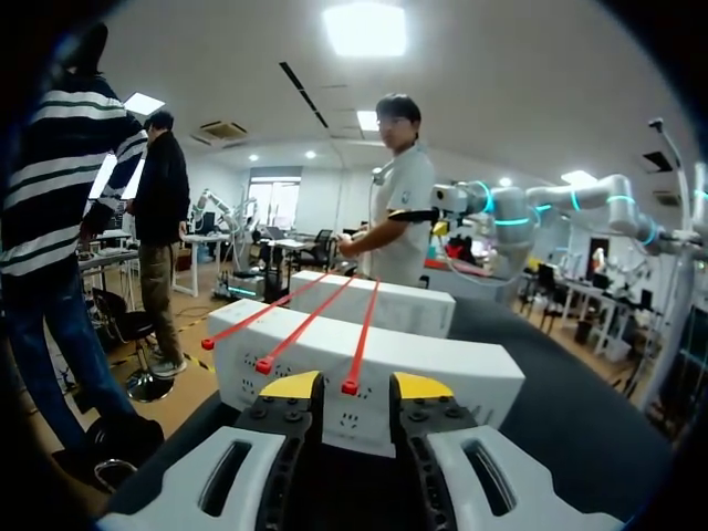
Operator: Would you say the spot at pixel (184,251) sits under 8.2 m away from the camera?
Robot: yes
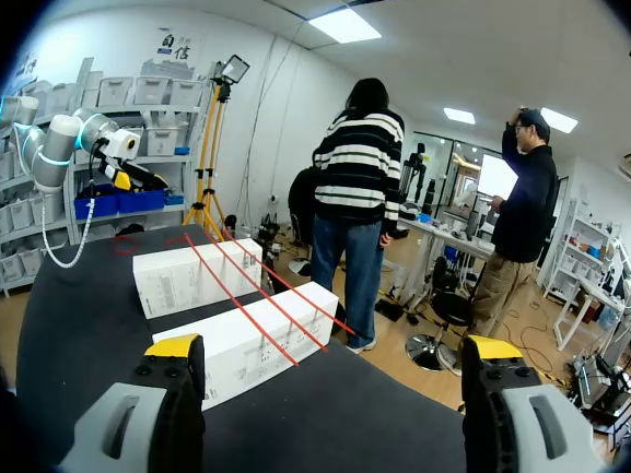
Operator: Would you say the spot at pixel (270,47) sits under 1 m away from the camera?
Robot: no
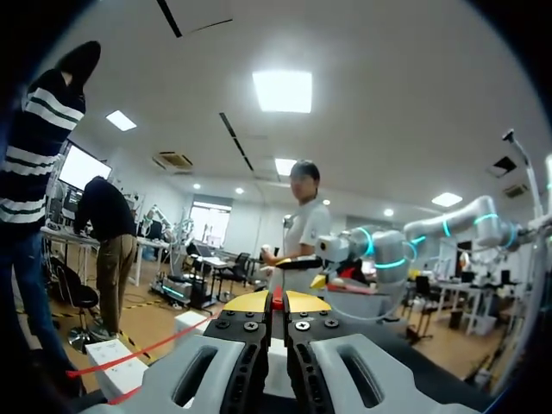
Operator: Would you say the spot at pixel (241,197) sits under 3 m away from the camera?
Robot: no
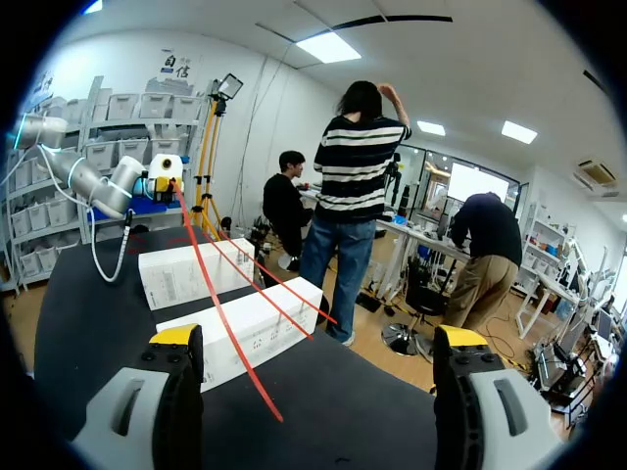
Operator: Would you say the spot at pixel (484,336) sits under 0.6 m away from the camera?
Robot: no
